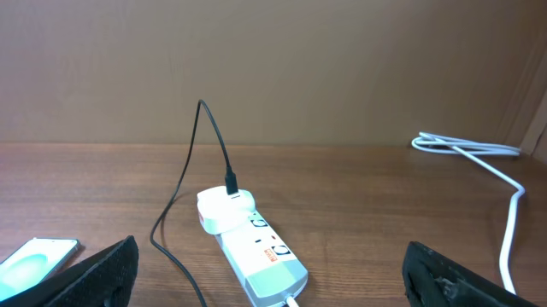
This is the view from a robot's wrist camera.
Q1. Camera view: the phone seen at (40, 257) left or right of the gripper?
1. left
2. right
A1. 1

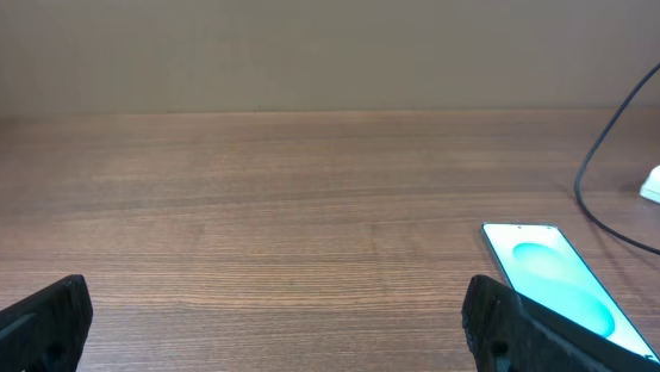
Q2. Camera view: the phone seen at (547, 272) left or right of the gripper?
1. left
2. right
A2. 2

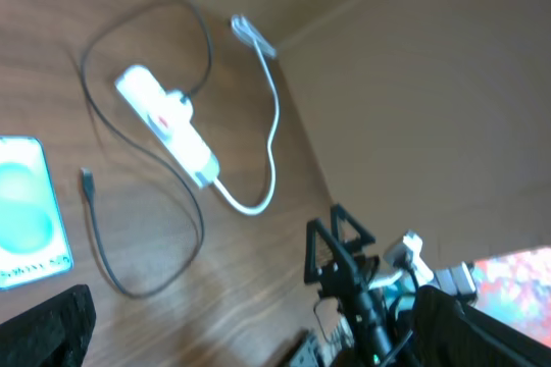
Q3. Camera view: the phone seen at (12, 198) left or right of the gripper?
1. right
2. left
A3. 2

